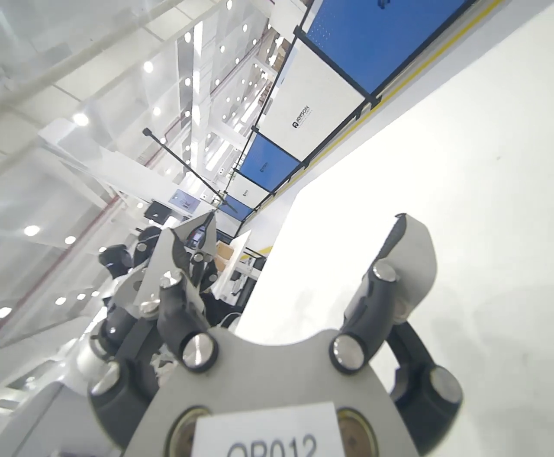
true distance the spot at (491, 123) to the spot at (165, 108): 27.7 feet
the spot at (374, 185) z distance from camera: 1.2 feet
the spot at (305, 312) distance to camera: 1.1 feet
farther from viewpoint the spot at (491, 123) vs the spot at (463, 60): The spot at (463, 60)
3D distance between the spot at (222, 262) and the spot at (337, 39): 7.7 feet
